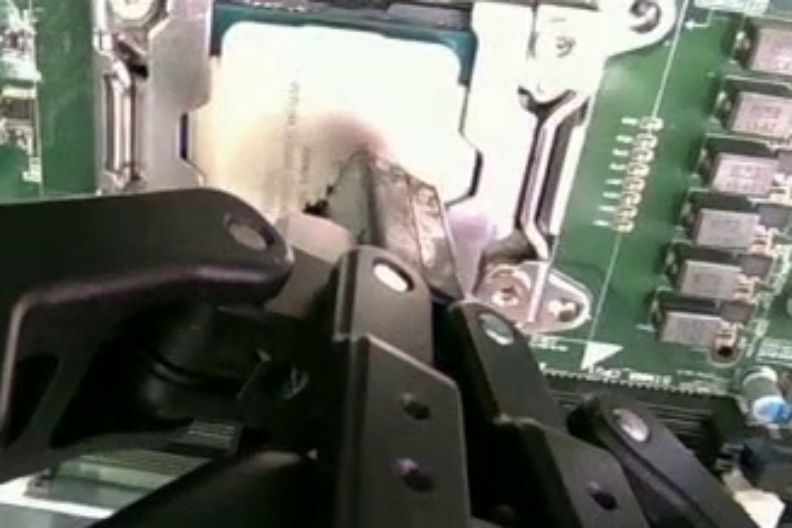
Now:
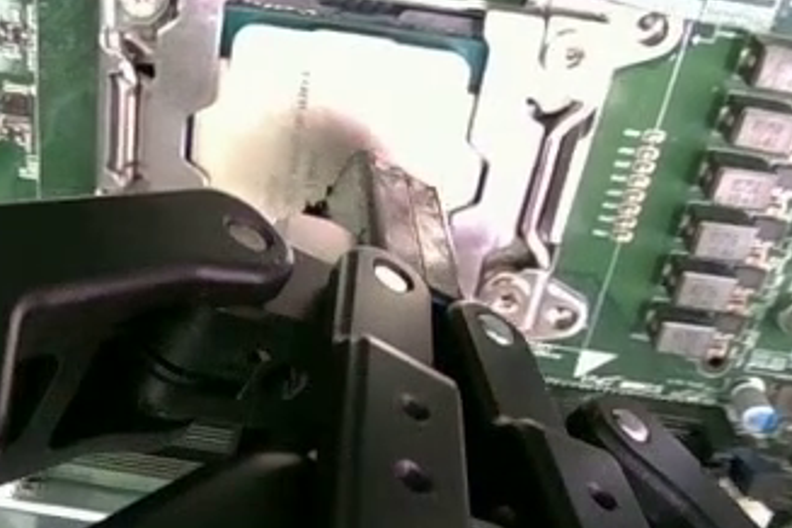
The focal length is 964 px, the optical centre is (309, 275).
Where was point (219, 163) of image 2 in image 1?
[214, 162]
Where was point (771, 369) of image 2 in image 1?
[782, 358]
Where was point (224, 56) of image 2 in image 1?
[214, 55]
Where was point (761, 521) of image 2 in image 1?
[766, 518]
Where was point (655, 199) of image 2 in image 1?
[654, 188]
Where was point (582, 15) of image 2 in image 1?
[572, 3]
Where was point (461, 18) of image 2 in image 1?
[449, 10]
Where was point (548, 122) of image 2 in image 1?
[541, 111]
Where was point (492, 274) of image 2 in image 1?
[492, 267]
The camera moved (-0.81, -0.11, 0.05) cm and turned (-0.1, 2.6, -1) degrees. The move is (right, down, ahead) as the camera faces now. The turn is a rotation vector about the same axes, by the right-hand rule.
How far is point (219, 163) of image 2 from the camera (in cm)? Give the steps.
Match in image 1: (214, 162)
Lens distortion: small
Corrected for the turn = (214, 162) rotated by (0.1, -2.6, 1) degrees = (172, 158)
Shift in x = 172 - 219 = -47 px
Pixels from centre = 172 - 309 = -137 px
Depth = (focal length * move right - pixels from centre * move ahead) / shift = (964 * (-0.81) - (-137) * 0.05) / (-47) = (-780.84 - (-6.85)) / (-47) = -773.99 / (-47) = 16.5 cm
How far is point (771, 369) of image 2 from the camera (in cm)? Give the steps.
Match in image 1: (782, 358)
Lens distortion: small
Corrected for the turn = (782, 358) rotated by (0.1, -2.6, 1) degrees = (727, 362)
Shift in x = 727 - 771 = -44 px
Pixels from centre = 727 - 309 = 418 px
Depth = (focal length * move right - pixels from centre * move ahead) / shift = (964 * (-0.81) - 418 * 0.05) / (-44) = (-780.84 - 20.9) / (-44) = -801.74 / (-44) = 18.2 cm
